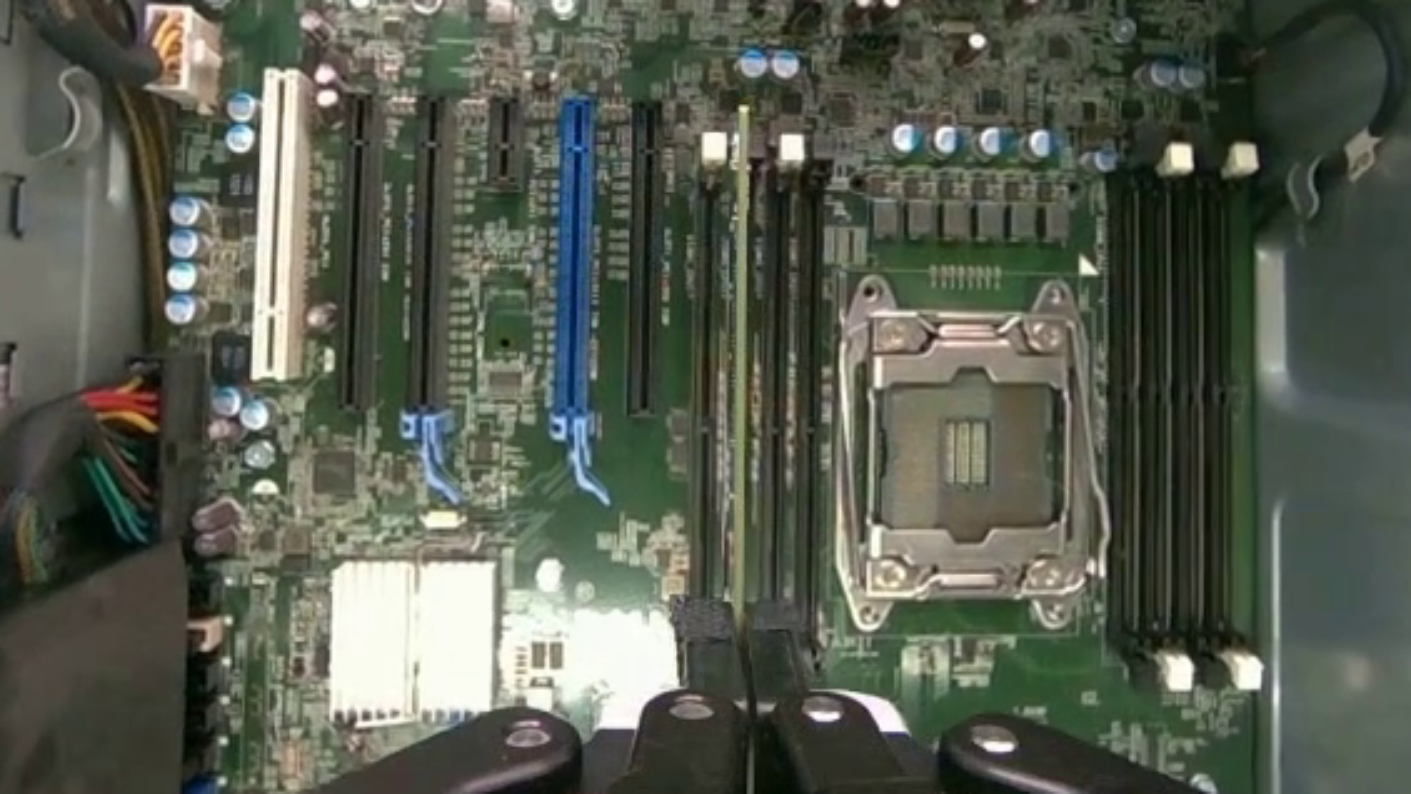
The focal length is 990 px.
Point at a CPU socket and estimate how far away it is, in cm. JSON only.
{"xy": [970, 495], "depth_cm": 28.9}
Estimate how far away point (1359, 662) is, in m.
0.26
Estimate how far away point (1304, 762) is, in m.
0.28
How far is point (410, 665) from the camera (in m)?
0.27
